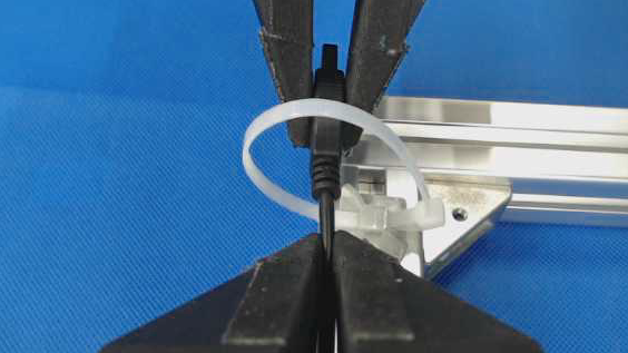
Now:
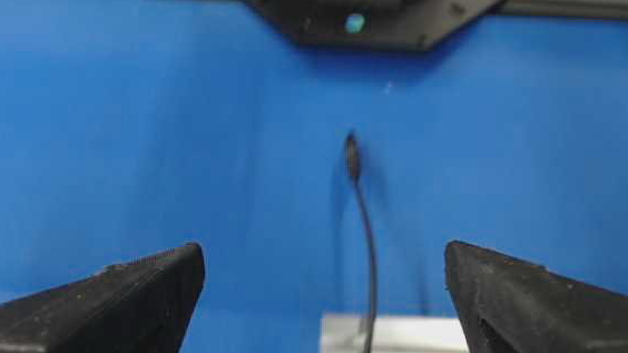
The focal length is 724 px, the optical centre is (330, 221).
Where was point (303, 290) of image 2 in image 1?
hidden
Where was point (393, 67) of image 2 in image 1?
out of view
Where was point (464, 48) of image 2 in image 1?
out of view
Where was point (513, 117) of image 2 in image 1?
out of view
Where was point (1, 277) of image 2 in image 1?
out of view
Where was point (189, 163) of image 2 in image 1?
out of view
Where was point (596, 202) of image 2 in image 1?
out of view
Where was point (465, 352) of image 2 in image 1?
[542, 143]
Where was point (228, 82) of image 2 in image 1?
out of view
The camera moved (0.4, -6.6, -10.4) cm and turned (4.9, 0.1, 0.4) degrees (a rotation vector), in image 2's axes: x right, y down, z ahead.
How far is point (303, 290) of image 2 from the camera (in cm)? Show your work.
In image 1: hidden, so can't triangulate
Depth by eye ≈ 38.4 cm
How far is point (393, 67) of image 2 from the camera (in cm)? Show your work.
In image 1: out of view, so can't triangulate
Depth by eye ≈ 48.1 cm
